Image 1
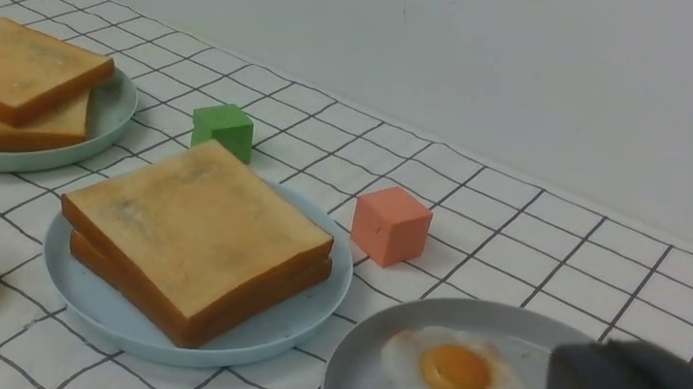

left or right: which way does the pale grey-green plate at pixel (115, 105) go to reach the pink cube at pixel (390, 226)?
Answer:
Right
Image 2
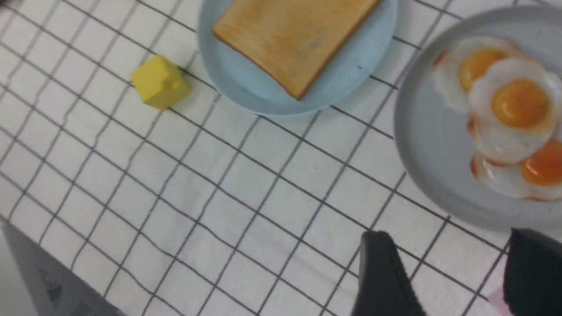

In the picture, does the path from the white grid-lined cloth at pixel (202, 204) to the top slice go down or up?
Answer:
Up
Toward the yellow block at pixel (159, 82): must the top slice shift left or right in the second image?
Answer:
Left
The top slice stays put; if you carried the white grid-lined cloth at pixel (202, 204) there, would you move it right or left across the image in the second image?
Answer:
Right
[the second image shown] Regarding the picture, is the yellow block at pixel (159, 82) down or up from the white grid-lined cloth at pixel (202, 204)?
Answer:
Up
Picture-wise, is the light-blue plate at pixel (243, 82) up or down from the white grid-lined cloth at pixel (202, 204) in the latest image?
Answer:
Up
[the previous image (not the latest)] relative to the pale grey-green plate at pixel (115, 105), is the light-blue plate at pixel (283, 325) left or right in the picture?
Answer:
Right
